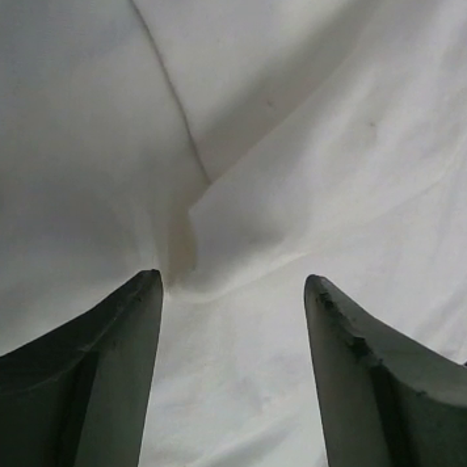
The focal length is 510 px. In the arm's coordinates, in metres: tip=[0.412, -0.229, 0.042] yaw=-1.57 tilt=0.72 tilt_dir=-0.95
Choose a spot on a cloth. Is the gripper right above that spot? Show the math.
Cloth: at (206, 37)
Where the gripper would land: (189, 249)
Error right in the picture ≈ 0.008 m
Error up in the picture ≈ 0.066 m
Picture right, in the arm's axes = (cos(yaw), sin(yaw)) = (cos(-1.57), sin(-1.57)) = (0.001, -1.000)
Picture up, in the arm's axes = (-sin(yaw), cos(yaw)) = (1.000, 0.001)
Move = error right × picture right + error up × picture up = 0.008 × (0.001, -1.000) + 0.066 × (1.000, 0.001) = (0.066, -0.008) m
Goal = tip + move = (0.412, -0.229) + (0.066, -0.008) = (0.478, -0.237) m
Length of the move = √(0.066² + (-0.008)²) = 0.066 m
Lined up (within 0.02 m)? 0.066 ≥ 0.02, so no
